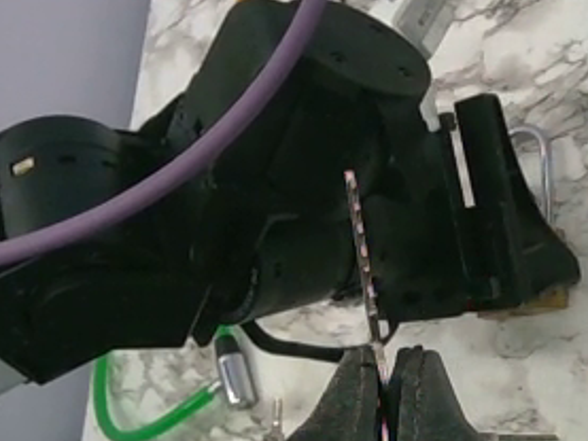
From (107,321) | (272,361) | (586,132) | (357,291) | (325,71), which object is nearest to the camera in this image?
(325,71)

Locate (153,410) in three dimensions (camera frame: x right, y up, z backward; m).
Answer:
(-0.120, -0.167, -0.750)

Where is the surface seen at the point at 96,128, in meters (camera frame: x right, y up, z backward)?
(-0.069, 0.033, -0.314)

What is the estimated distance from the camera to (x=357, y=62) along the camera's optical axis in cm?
27.7

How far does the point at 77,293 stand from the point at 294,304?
3.51 inches

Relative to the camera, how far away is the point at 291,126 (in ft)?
0.917

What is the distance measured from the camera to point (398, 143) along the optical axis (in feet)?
0.975

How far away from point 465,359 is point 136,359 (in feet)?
1.295

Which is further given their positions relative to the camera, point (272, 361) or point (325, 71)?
point (272, 361)

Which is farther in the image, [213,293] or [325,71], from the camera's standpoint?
[213,293]

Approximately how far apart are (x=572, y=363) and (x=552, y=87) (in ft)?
0.544

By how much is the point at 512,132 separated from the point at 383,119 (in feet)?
0.789

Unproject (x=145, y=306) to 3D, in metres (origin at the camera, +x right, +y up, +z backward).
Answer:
(-0.049, -0.029, -0.291)

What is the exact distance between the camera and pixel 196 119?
30.2 centimetres

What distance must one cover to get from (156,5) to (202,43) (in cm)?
13.4

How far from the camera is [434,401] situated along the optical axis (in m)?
0.112

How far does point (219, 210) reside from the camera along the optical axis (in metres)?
0.289

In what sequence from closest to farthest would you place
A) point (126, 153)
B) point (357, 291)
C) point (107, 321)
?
point (107, 321)
point (126, 153)
point (357, 291)

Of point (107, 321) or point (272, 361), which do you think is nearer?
point (107, 321)

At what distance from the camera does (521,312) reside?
1.499 feet

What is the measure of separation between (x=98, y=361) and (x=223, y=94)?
1.960 ft

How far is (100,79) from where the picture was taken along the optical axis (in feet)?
3.192

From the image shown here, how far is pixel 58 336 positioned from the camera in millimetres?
291
